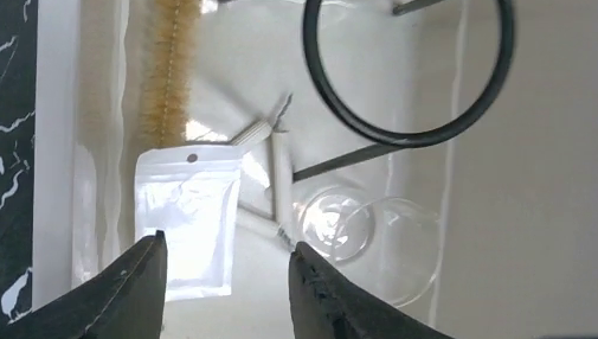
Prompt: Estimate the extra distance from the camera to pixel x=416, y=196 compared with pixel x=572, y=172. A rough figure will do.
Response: 6 centimeters

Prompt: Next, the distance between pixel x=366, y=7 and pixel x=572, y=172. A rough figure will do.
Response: 13 centimeters

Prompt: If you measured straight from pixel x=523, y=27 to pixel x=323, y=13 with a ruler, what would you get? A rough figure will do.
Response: 10 centimeters

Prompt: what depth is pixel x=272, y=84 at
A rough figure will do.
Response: 27 centimeters

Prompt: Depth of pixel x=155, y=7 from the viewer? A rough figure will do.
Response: 25 centimeters

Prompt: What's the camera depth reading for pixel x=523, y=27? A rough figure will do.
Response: 27 centimeters

